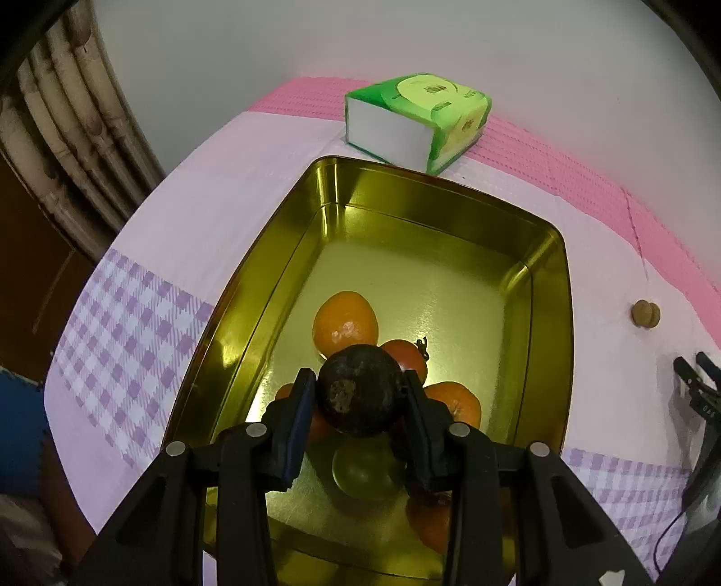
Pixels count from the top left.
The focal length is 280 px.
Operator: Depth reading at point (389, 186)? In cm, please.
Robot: That's 17.7 cm.
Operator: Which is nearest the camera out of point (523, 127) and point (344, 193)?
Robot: Point (344, 193) sits closer.
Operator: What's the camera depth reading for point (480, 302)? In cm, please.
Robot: About 17.8 cm.
